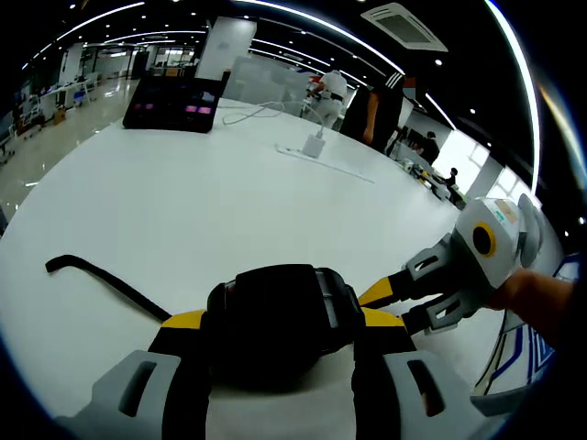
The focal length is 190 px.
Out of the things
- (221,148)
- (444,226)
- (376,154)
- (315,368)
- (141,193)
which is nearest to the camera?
(315,368)

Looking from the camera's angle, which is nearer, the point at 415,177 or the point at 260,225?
the point at 260,225

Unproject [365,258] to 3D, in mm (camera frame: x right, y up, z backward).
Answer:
(107, -50, -248)

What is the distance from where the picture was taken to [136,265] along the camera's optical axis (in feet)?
0.423

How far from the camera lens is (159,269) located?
5.43 inches

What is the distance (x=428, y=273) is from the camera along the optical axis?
5.68 inches

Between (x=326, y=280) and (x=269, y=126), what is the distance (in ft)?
1.975

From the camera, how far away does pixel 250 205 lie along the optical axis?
0.246 meters

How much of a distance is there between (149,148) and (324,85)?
2.691 m

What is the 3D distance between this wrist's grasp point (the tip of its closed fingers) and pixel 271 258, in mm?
85

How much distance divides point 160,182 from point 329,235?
0.240 metres

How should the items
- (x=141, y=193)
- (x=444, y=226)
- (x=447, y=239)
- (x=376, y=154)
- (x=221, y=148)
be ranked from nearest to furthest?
(x=447, y=239), (x=141, y=193), (x=221, y=148), (x=444, y=226), (x=376, y=154)

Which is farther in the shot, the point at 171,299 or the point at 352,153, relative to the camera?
the point at 352,153

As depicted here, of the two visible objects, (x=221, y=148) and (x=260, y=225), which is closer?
(x=260, y=225)

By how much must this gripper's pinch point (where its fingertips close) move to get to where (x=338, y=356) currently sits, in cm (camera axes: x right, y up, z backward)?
(4.1, -5.8, -2.0)

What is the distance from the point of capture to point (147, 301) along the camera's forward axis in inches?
4.03

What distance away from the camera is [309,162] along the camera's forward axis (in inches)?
17.40

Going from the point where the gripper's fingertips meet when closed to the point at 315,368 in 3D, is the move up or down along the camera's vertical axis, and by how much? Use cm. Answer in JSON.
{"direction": "down", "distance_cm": 5.9}

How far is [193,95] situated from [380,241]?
1.638 feet

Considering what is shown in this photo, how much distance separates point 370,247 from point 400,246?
93 mm

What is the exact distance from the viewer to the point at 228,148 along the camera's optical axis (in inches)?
13.99

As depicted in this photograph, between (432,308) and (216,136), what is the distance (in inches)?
18.65

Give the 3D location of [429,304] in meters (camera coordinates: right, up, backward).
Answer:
(0.132, -0.077, -0.133)

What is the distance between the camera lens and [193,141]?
0.330 m

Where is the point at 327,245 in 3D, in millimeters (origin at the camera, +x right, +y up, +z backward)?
(51, -29, -243)

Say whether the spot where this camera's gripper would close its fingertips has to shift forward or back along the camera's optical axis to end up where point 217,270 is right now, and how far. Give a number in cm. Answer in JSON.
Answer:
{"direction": "forward", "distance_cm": 4.6}

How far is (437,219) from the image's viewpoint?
1.900ft
